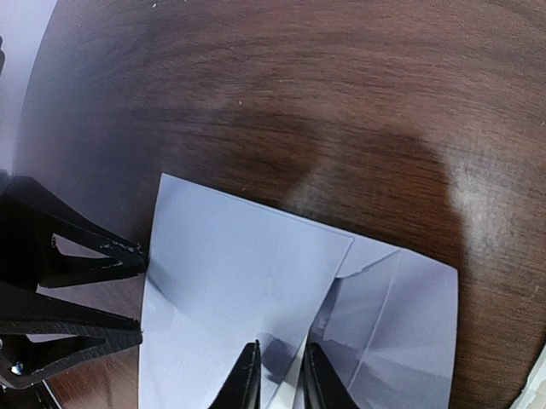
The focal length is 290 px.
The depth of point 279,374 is 0.096 meters.
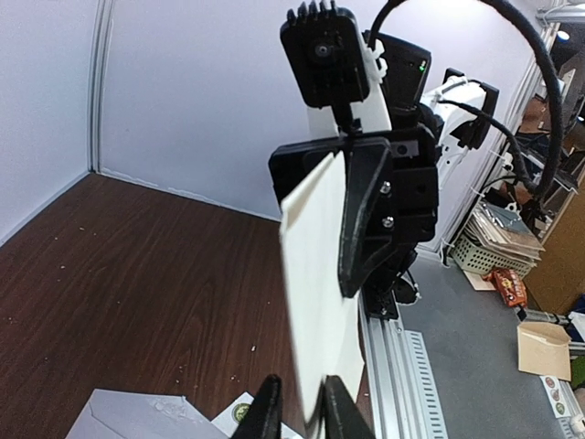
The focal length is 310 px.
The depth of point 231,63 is 0.600 meters.
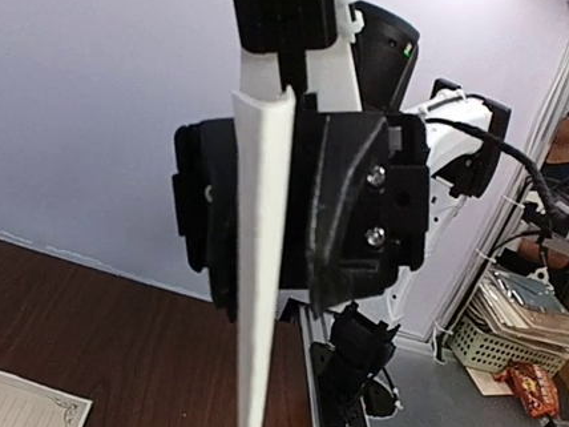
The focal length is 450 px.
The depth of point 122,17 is 0.629 meters.
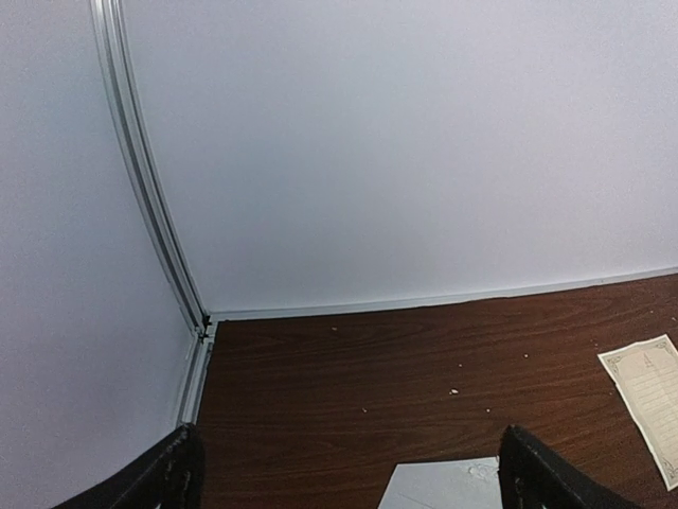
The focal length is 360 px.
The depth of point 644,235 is 0.589 meters.
